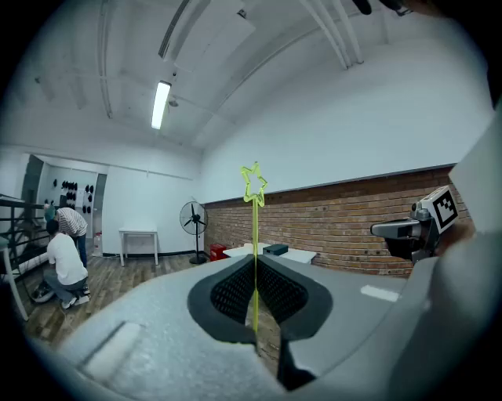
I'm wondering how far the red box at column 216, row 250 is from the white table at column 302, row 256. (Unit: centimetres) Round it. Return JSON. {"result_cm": 154}
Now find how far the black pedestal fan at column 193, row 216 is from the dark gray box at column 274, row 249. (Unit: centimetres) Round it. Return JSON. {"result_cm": 219}
